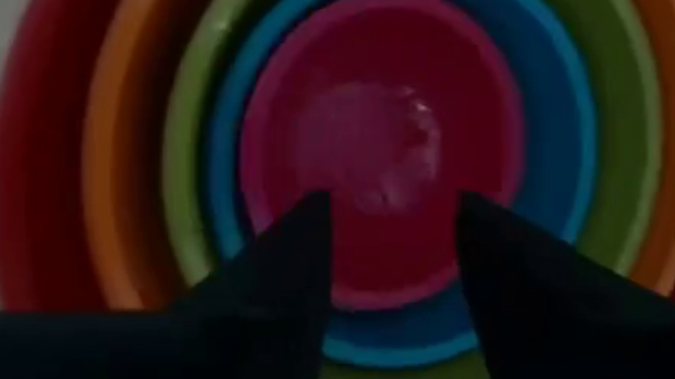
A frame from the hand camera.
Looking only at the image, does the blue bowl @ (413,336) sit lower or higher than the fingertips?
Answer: lower
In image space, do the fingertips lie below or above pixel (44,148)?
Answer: below
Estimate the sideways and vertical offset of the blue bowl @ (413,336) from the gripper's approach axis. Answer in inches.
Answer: right 0.4 in, then down 3.3 in
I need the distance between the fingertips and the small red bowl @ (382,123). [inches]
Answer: 3.7 in
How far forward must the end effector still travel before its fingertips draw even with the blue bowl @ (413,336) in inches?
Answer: 2.2 in
